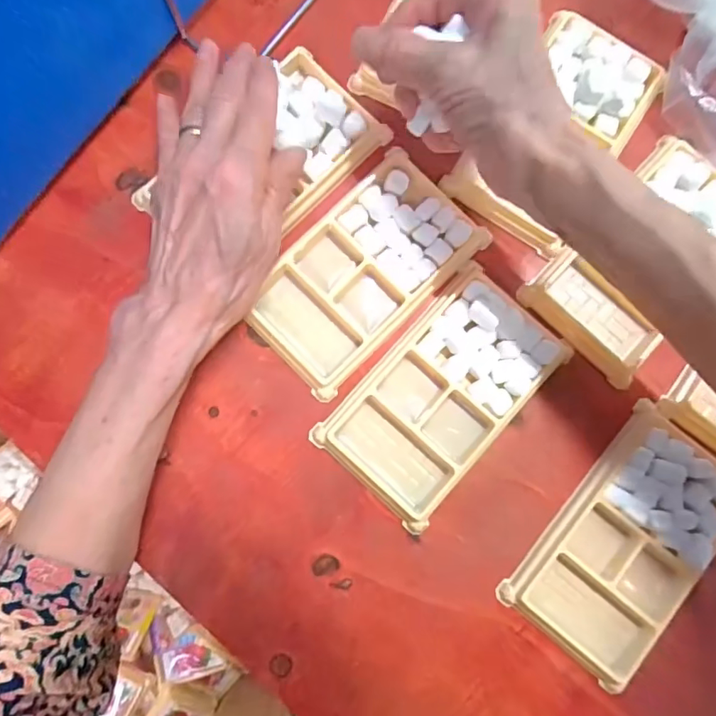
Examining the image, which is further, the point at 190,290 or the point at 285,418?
the point at 285,418

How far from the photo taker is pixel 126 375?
0.251 metres

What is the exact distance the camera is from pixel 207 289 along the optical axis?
0.835ft

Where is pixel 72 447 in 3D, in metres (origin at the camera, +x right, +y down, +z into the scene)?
(-0.139, 0.044, 0.251)

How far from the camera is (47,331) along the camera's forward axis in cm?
29.7

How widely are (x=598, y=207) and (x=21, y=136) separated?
19.89 inches

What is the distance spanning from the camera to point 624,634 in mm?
279

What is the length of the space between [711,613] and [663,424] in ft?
0.355

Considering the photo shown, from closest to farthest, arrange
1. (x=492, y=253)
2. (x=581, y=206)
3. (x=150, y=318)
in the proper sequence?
1. (x=581, y=206)
2. (x=150, y=318)
3. (x=492, y=253)

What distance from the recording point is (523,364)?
0.287 m

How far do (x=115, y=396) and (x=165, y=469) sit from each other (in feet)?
0.185

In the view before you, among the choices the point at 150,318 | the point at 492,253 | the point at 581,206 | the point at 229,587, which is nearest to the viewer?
the point at 581,206

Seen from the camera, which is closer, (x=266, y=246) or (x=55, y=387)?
(x=266, y=246)

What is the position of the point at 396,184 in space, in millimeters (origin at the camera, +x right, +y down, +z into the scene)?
(22, -100, 298)

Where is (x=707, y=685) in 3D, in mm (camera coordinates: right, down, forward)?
(191, 179, 282)

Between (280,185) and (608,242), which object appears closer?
(608,242)

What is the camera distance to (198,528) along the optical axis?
0.930ft

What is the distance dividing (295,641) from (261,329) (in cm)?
17.0

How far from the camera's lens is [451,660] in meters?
0.278

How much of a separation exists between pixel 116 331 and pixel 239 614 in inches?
6.42

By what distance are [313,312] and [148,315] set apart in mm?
91

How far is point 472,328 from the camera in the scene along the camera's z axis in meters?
0.290

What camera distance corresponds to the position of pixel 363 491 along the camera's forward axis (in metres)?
0.288
